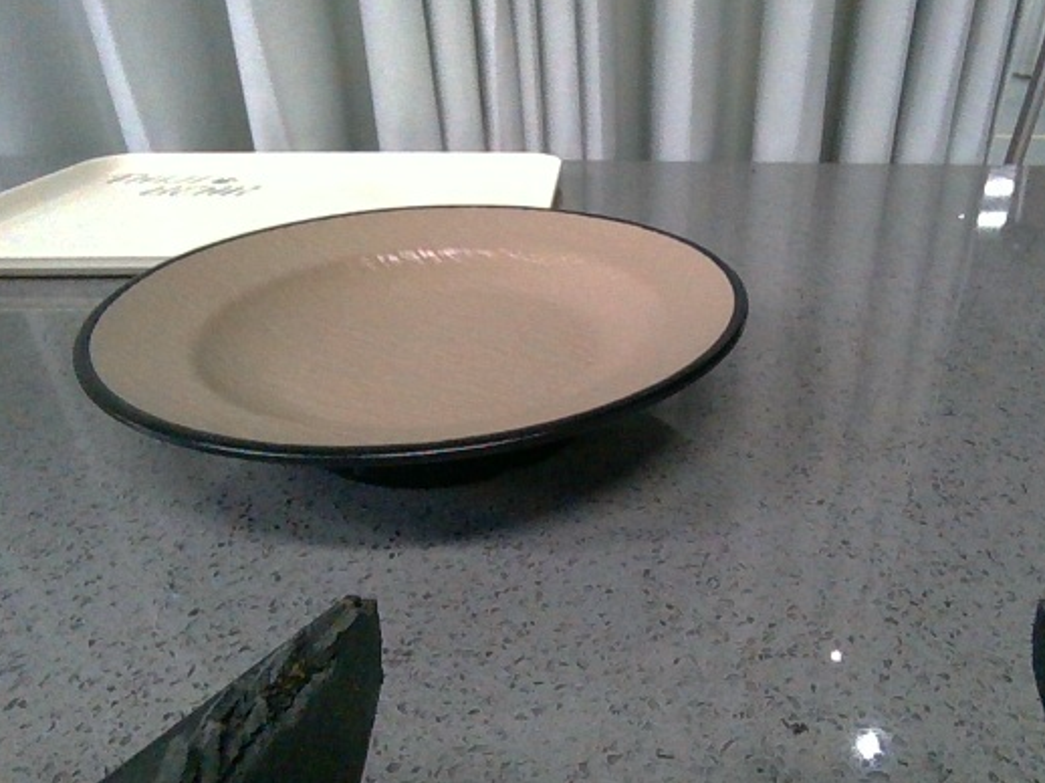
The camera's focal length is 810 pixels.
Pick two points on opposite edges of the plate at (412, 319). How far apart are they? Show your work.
Actual size ≈ 20.4 cm
Edge pixels: (75, 346), (733, 346)
Apparent size = 733 − 75 = 658 px
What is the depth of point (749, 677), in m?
0.193
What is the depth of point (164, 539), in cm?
24.0
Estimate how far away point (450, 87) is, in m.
0.670
